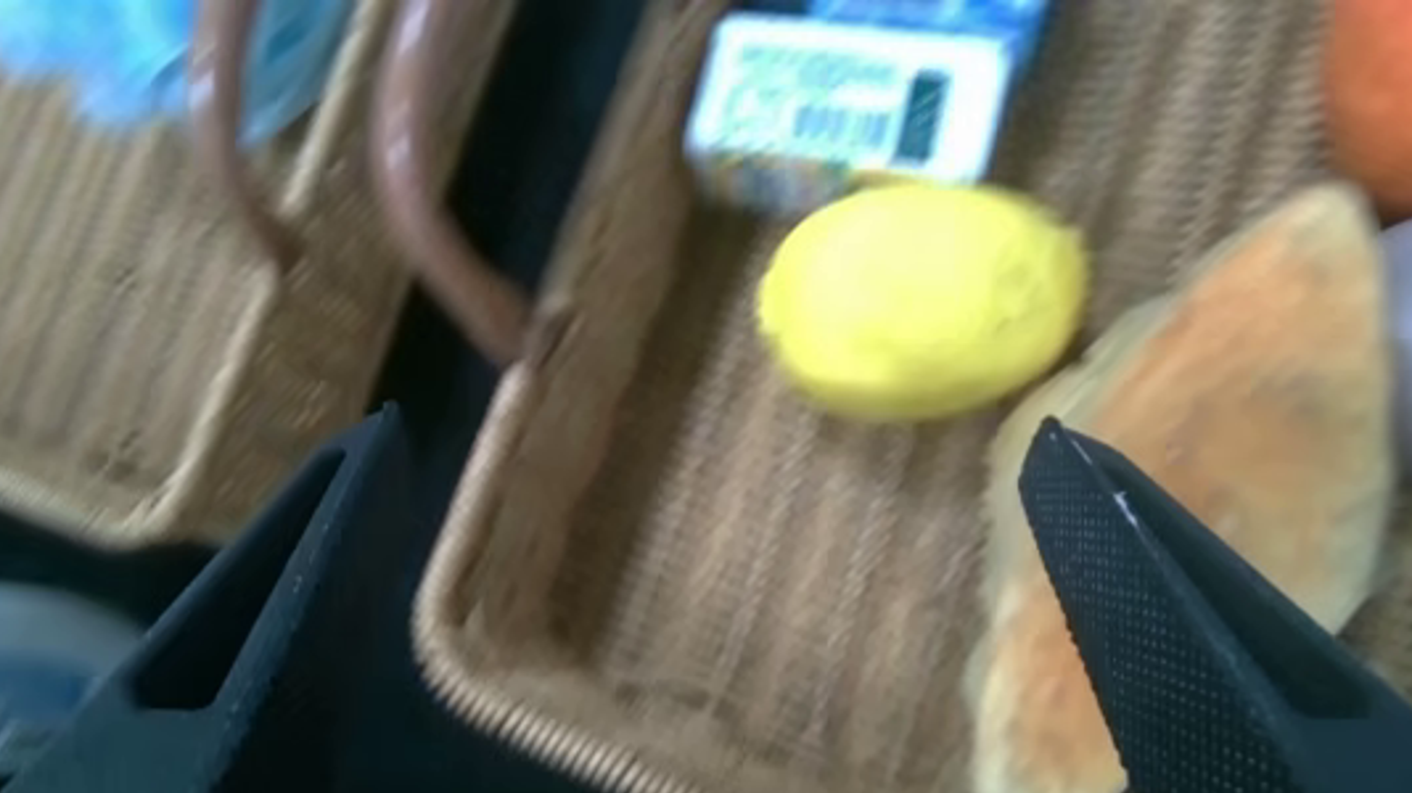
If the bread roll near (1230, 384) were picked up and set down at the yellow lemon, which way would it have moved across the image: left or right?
left
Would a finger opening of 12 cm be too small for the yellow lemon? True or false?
false
